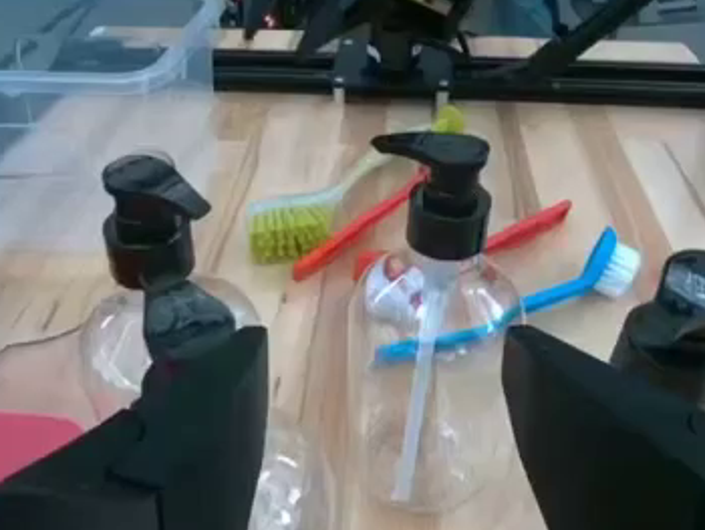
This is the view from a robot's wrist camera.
Report the distance the yellow-green brush lies ahead of the fingertips along the gripper's heading.
about 349 mm

Tell me how far into the scene the bottle at x=677, y=347 sits, measured from the camera.
about 168 mm

How far must I translate sideways so my jaws align with the yellow-green brush?
left by 38 mm

Should the end effector go left or right so it's aligned with the bottle at x=677, y=347?
right

